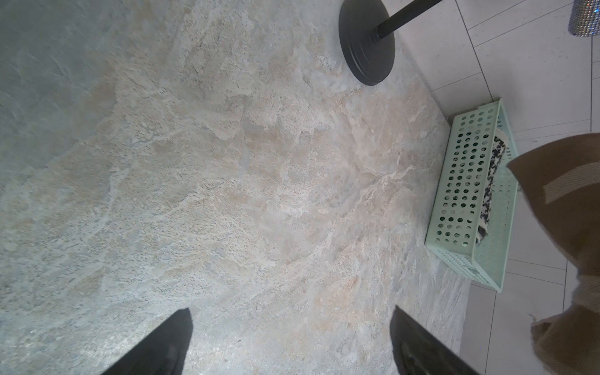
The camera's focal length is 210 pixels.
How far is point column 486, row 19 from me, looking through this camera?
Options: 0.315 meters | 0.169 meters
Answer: 0.315 meters
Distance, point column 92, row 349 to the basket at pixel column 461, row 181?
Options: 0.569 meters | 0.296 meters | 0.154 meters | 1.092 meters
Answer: 0.569 meters
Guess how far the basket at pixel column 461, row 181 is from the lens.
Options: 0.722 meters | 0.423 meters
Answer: 0.423 meters
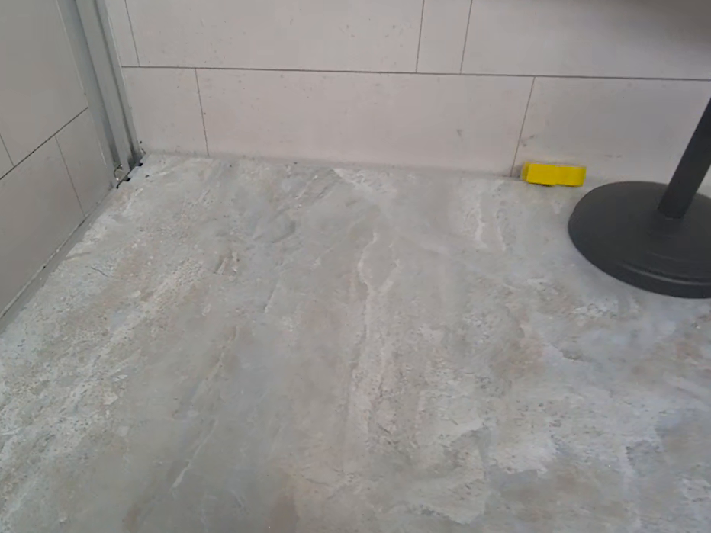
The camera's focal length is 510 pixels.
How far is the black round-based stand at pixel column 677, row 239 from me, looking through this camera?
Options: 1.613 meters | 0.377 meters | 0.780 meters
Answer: 0.377 meters
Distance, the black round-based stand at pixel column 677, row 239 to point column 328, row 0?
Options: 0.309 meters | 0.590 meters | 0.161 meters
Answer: 0.309 meters
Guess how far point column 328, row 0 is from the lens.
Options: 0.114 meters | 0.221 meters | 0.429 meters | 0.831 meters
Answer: 0.429 meters
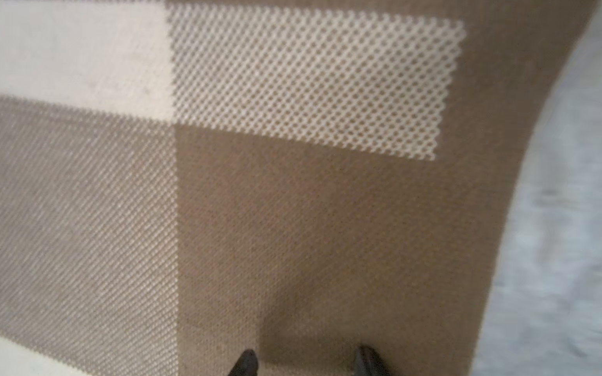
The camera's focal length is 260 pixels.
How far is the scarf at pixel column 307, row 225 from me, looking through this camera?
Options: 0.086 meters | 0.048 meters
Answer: 0.086 meters
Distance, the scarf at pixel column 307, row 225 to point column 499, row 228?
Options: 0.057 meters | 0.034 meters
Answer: 0.057 meters
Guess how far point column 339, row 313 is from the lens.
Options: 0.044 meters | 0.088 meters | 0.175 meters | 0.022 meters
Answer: 0.088 meters
